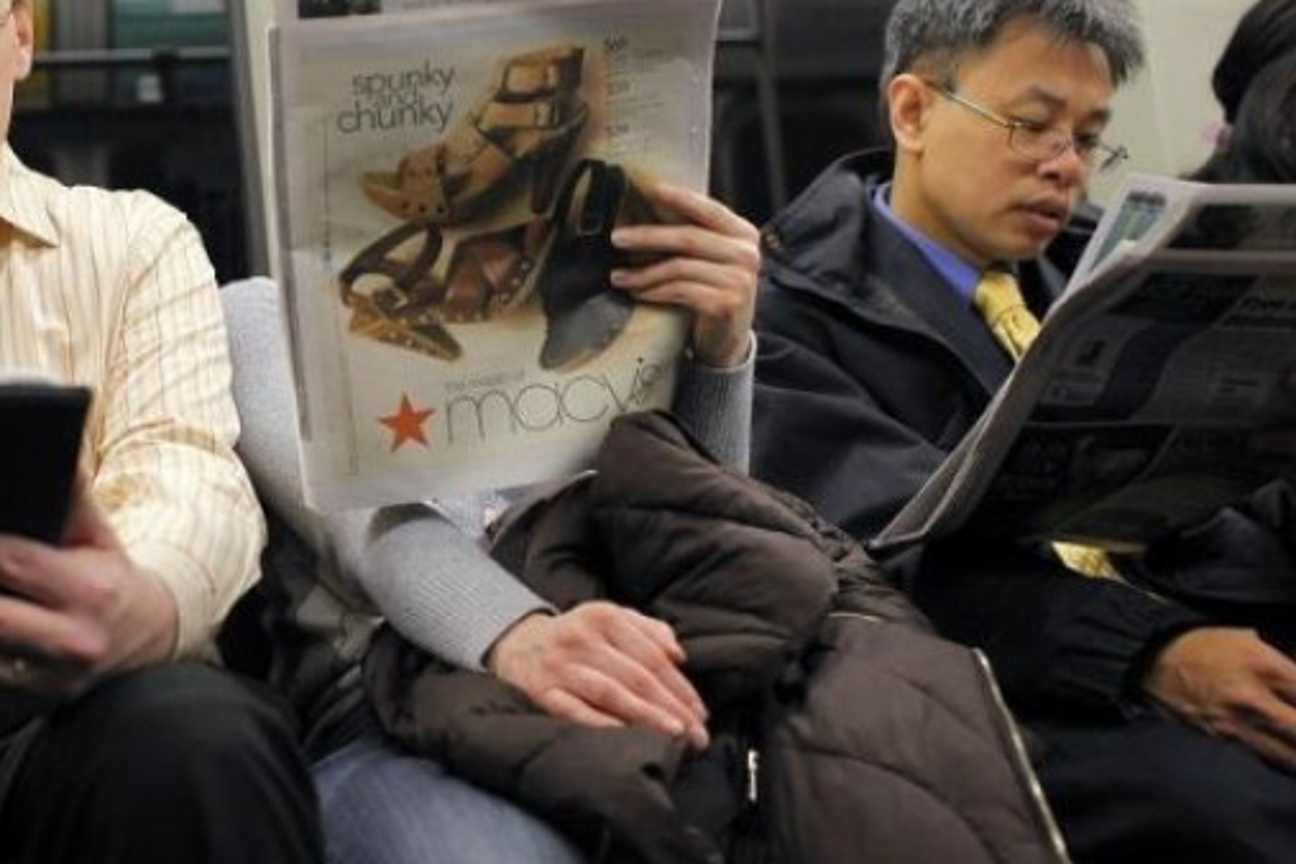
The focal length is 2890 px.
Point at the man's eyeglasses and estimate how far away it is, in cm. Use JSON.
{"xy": [1041, 136], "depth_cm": 233.7}
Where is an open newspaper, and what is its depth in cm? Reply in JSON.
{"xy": [481, 190], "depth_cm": 177.3}
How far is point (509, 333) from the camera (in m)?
1.806
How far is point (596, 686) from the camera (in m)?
1.731
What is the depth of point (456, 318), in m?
1.789
